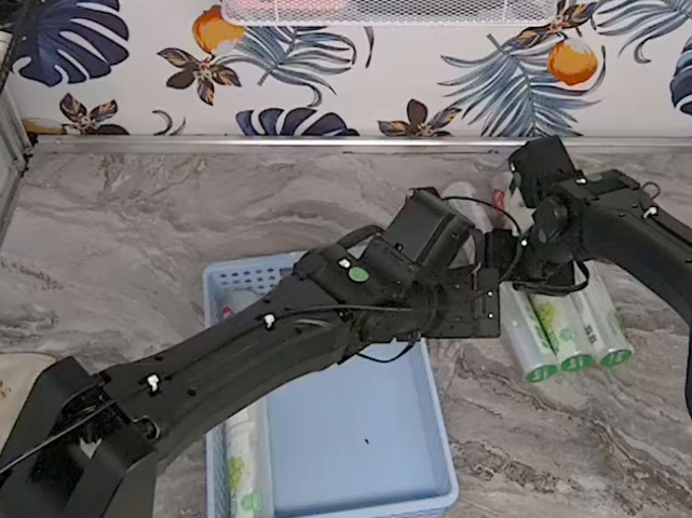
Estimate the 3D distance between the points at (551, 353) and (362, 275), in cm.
43.2
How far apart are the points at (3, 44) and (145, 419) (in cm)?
53.8
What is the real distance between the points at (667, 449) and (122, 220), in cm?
77.7
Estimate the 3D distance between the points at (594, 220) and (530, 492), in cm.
34.3
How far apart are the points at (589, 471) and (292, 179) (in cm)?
57.9
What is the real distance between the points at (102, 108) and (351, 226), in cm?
44.6
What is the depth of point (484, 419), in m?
0.957
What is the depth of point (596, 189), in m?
0.769
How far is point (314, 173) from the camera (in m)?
1.205
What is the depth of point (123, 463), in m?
0.451
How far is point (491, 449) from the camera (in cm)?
93.3
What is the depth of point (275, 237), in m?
1.133
